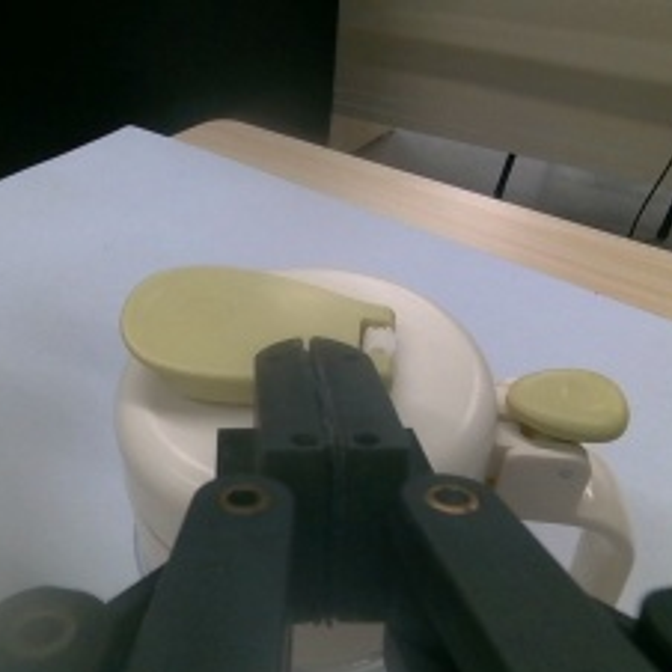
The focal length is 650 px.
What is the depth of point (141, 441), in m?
0.100
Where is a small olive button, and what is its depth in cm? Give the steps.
Location: (563, 405)
Edge pixels: (506, 407), (628, 407)
Size in pixels = 628 − 506 = 122 px
Real size ≈ 2.2 cm
Depth = focal length × real size ÷ size in pixels = 650 × 2.2 ÷ 122 = 11.7 cm
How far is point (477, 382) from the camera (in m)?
0.125
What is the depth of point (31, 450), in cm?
27.5
